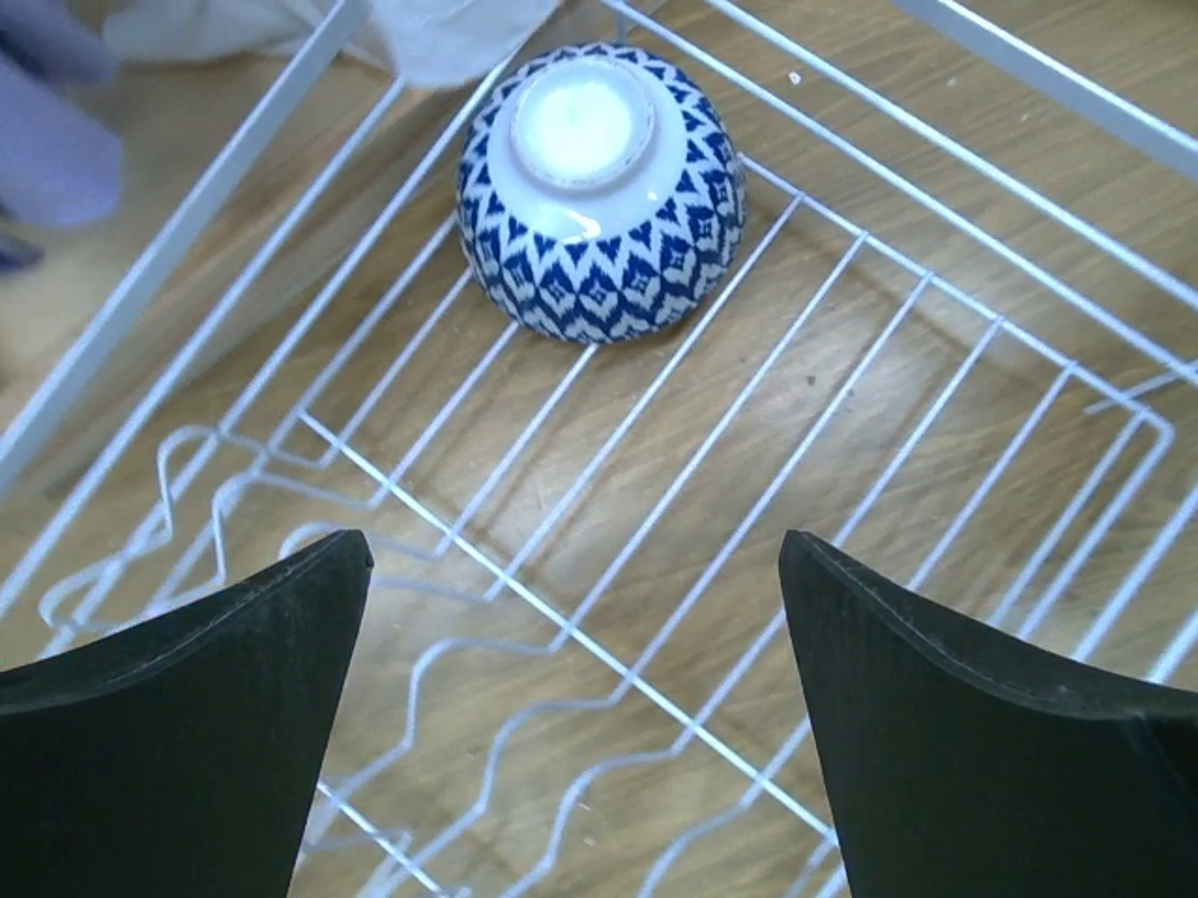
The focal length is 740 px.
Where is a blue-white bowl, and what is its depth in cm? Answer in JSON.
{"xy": [601, 178], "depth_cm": 23.9}
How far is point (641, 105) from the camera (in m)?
0.241
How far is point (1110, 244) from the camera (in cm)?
22.2
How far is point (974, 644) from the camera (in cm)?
8.7
